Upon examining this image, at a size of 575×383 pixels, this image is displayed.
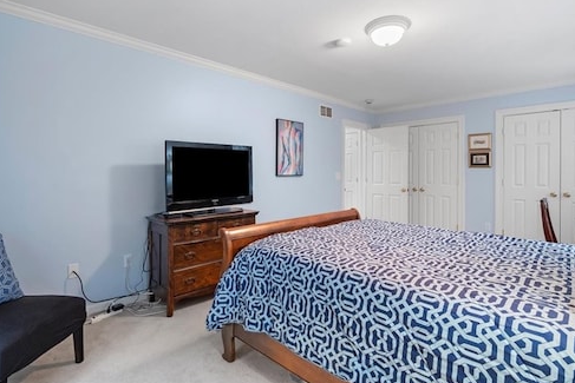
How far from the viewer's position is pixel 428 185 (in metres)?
5.12

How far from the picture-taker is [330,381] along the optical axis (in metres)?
1.49

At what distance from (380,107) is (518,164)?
2.15m

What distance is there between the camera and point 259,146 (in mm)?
3750

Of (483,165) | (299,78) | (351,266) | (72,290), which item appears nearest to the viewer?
(351,266)

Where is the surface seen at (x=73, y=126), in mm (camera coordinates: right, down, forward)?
(-1708, -524, 2392)

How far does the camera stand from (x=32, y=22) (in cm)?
216

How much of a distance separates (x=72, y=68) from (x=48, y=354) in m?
2.06

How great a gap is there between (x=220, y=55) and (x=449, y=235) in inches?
102

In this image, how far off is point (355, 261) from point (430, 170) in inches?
161

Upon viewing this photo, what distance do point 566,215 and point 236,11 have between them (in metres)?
4.60

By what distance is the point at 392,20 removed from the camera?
2.22 m

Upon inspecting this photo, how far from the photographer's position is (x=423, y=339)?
1155 millimetres

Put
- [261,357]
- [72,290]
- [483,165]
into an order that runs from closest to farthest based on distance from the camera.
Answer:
[261,357] → [72,290] → [483,165]

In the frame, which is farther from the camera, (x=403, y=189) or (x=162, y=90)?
(x=403, y=189)

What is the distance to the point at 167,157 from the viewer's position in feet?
8.65

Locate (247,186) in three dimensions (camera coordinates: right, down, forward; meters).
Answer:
(-0.43, -0.06, 3.26)

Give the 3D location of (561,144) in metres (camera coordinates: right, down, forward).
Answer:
(3.47, -0.61, 3.97)

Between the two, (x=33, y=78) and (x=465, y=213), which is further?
(x=465, y=213)

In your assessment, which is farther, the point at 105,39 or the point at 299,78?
the point at 299,78

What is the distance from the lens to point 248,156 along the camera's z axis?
324 centimetres

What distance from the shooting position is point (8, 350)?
138cm

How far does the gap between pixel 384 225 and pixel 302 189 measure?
1898 mm
